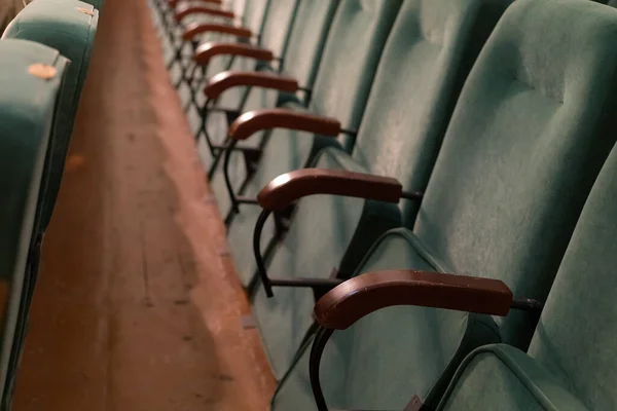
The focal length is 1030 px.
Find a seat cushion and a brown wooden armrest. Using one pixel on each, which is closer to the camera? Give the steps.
Seat cushion: at (315, 257), depth ≈ 193.2 cm
Brown wooden armrest: at (409, 293), depth ≈ 141.3 cm
Comparison: 141.3 < 193.2
Closer to the camera: brown wooden armrest
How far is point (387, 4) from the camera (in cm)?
206.4
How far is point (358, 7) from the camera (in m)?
2.27
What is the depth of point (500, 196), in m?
1.55
